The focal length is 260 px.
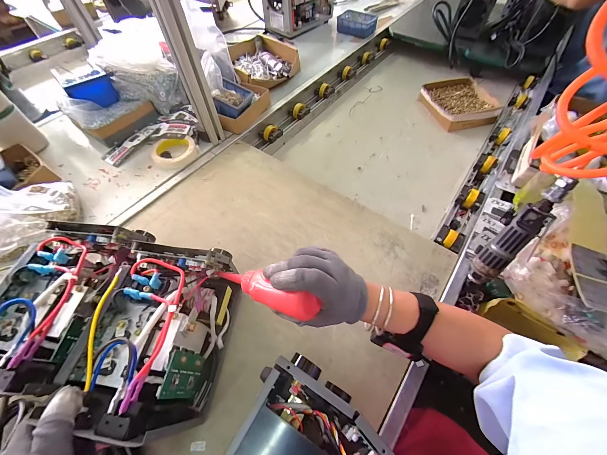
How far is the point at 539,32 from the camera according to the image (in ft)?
2.55

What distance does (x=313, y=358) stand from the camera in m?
0.40

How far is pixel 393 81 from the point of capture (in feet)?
3.31

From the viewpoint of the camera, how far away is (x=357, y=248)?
0.50 m

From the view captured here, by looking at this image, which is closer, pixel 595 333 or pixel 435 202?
pixel 595 333

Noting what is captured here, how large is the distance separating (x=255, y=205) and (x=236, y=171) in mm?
122

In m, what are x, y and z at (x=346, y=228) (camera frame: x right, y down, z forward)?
(0.089, 0.003, 0.531)

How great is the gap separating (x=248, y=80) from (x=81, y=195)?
0.54m

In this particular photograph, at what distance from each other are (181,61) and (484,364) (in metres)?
0.70

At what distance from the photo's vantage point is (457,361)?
0.32 meters

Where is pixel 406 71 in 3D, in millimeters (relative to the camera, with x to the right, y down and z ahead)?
(412, -623, 1020)

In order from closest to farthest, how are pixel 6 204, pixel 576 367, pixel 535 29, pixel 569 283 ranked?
pixel 576 367
pixel 569 283
pixel 6 204
pixel 535 29

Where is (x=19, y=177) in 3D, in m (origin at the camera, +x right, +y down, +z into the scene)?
(-0.668, -0.118, 0.602)

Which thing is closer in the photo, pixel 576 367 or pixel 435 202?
pixel 576 367

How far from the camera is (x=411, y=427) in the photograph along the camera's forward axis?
0.44 metres

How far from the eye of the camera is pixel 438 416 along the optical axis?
1.434 ft

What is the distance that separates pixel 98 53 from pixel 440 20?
1.09 m

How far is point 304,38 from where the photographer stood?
1180mm

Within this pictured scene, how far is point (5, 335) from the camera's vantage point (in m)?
0.30

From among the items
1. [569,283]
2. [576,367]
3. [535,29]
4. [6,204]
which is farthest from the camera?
[535,29]

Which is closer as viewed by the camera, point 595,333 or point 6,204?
point 595,333

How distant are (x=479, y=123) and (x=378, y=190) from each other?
1.358 feet

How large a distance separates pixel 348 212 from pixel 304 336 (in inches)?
10.62
